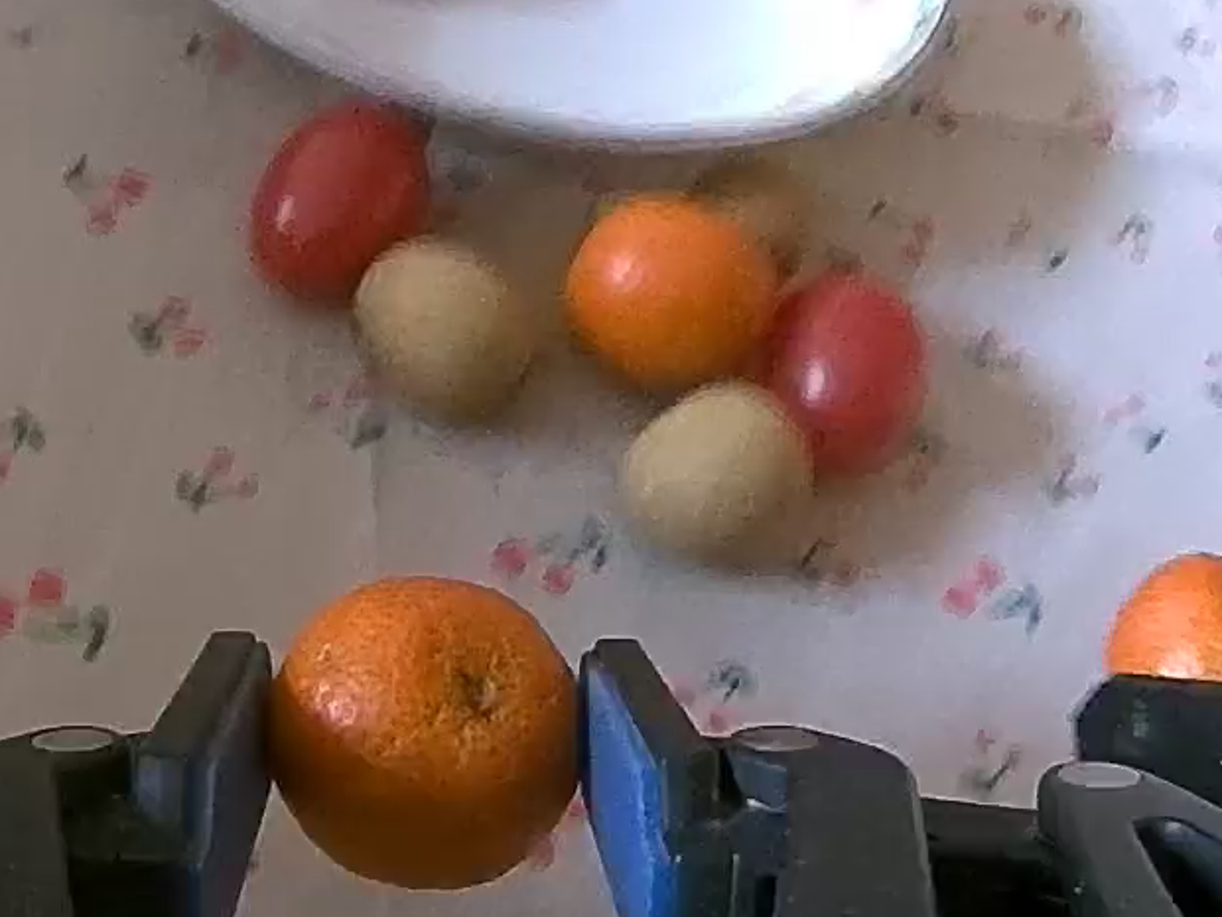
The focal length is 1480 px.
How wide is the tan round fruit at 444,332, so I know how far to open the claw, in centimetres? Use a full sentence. The span of the tan round fruit at 444,332 from edge to edge is 3.1 centimetres.
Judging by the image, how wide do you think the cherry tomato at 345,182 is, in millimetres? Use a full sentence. From the image, the width of the cherry tomato at 345,182 is estimated at 25 millimetres.
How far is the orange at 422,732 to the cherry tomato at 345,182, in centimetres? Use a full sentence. From the orange at 422,732 to the cherry tomato at 345,182 it is 12.5 centimetres.
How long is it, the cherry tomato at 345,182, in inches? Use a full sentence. The overall length of the cherry tomato at 345,182 works out to 1.4 inches.
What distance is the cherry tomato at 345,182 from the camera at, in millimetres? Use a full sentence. The z-distance from the camera to the cherry tomato at 345,182 is 244 millimetres.
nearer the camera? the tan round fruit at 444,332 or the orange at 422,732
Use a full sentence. Comparing how far the tan round fruit at 444,332 and the orange at 422,732 are from the camera, the nearer is the orange.
